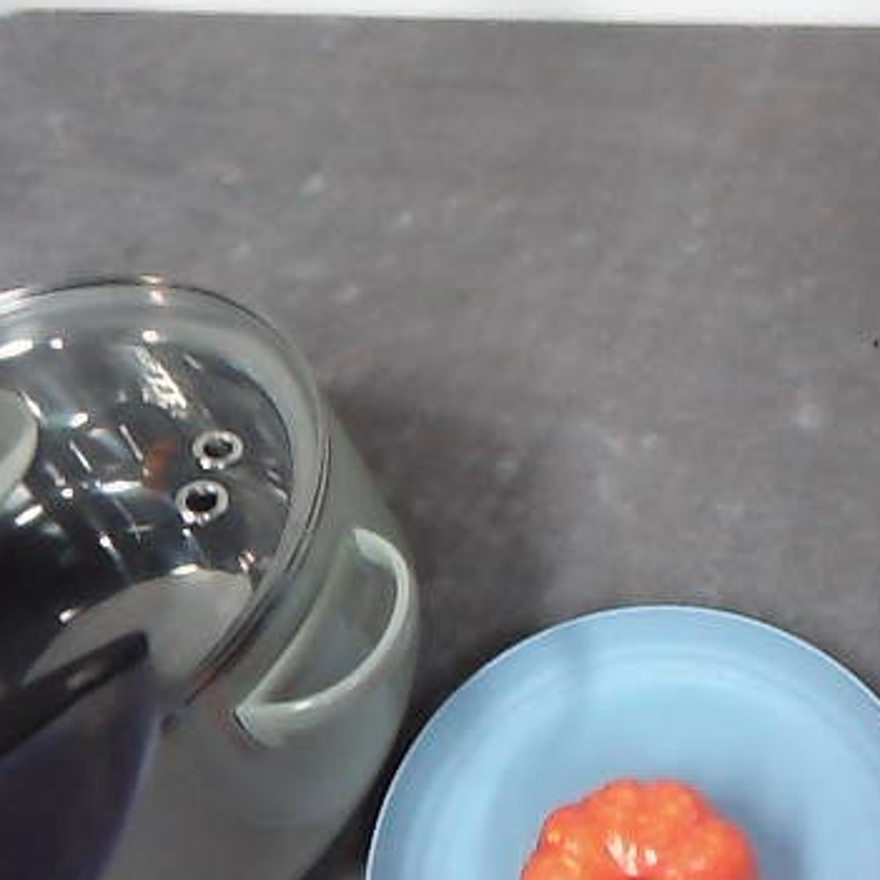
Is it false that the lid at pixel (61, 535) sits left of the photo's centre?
no
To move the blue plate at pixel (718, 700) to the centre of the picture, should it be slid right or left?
left
